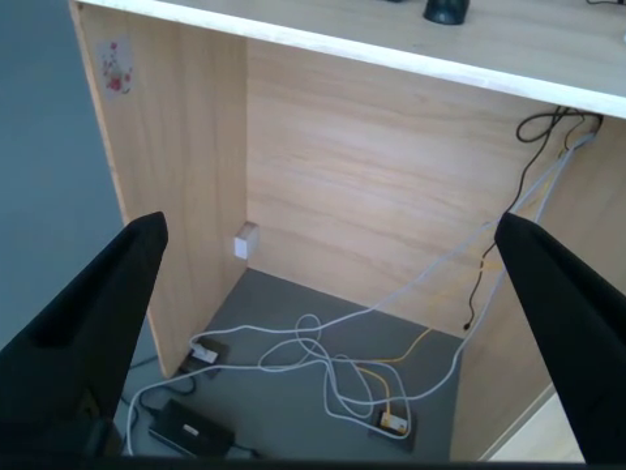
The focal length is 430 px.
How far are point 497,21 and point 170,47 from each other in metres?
0.506

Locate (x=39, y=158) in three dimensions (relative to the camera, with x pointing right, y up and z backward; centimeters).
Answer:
(-113.6, 31.7, -177.3)

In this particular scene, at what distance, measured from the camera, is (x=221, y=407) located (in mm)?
1115

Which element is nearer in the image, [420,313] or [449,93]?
[449,93]

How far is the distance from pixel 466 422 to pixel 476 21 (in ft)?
2.874

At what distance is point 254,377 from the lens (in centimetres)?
117.8

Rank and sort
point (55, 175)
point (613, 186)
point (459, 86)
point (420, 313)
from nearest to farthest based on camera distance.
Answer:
1. point (613, 186)
2. point (459, 86)
3. point (420, 313)
4. point (55, 175)

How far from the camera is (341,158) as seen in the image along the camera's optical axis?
3.499ft

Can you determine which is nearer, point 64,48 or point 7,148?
point 7,148

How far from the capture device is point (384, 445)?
1088 millimetres

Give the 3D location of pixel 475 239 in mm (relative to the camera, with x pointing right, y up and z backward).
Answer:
(406, -12, -1096)

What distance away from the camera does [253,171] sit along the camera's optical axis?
1175 millimetres

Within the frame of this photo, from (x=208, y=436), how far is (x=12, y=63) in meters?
2.291

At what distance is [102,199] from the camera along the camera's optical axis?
5.397 feet

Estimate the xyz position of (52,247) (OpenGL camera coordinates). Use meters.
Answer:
(-0.908, -0.044, -1.485)

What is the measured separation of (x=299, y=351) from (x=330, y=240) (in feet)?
1.083

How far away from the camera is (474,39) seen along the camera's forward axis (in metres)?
0.485

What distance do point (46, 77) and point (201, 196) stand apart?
1772 mm

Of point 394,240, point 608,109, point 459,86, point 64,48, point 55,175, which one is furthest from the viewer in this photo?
point 64,48

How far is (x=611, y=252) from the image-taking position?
630mm

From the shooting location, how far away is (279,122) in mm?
1053

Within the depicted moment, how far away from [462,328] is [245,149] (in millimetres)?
818

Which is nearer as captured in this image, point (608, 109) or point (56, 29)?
point (608, 109)
